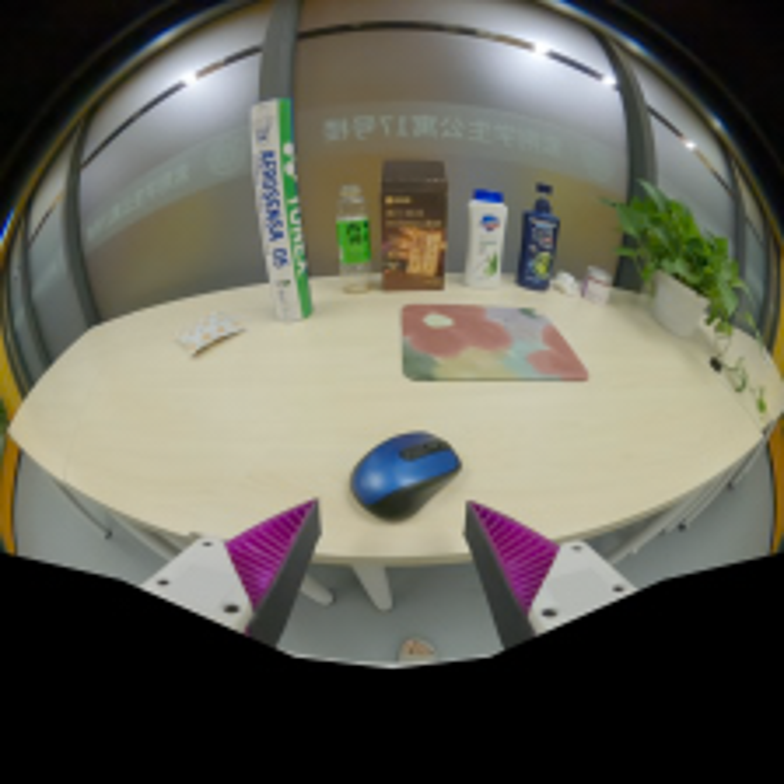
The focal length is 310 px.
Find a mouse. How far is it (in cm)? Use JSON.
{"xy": [404, 470], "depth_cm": 21.9}
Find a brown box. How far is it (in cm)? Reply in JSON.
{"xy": [411, 190], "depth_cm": 44.0}
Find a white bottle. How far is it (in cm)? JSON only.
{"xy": [488, 211], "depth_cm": 47.4}
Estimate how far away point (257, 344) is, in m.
0.44
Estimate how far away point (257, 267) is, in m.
0.73
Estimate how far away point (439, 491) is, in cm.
24.0
